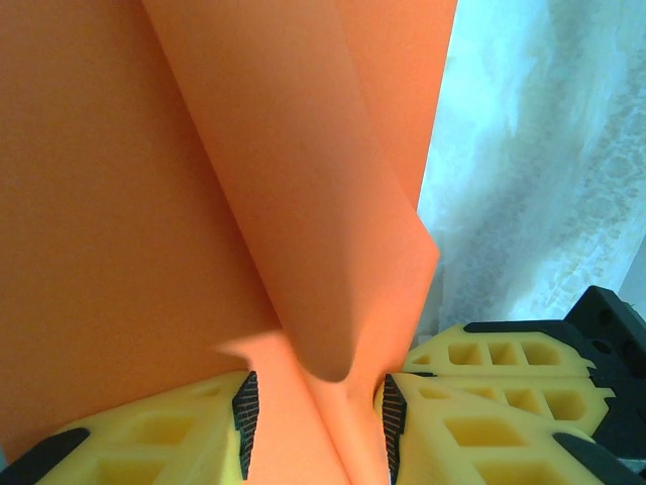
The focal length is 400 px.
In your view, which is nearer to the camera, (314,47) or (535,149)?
(314,47)

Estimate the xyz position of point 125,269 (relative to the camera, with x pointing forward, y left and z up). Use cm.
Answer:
(6.3, 3.0, -0.4)

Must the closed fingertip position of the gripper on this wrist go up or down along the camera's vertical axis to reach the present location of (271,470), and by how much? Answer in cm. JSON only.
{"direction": "down", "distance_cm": 2.8}

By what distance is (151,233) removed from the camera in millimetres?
64

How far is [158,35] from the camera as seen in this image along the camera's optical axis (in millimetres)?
53

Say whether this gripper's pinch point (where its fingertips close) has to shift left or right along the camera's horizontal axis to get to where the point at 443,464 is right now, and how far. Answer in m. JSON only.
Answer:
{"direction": "right", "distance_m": 0.018}

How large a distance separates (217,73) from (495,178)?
0.116 m

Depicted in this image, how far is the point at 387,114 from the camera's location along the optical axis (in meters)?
0.090

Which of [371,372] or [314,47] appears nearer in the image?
[314,47]

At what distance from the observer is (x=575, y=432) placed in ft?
0.212

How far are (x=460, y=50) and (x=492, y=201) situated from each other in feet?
0.209

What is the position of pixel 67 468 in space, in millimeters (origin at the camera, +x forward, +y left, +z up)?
(54, 35, -31)

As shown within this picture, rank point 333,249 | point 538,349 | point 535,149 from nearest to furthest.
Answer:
point 333,249, point 538,349, point 535,149

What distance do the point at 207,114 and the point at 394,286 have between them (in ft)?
0.216

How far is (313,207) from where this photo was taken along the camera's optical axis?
0.253 ft

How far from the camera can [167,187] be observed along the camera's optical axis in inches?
2.47

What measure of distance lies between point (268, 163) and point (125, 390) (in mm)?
48

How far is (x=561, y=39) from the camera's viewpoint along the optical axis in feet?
0.458

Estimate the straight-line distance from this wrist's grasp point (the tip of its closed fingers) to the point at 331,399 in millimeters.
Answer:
13

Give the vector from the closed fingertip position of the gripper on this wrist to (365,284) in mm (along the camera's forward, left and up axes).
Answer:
(3, -11, 25)

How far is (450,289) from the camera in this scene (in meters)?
0.151

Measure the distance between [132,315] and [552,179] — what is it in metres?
0.190

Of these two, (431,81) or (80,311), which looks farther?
(431,81)

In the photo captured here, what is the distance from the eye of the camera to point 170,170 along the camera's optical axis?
6.2cm

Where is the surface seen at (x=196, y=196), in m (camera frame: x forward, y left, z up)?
(0.066, 0.020, 0.008)

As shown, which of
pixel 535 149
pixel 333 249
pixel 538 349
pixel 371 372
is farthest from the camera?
pixel 535 149
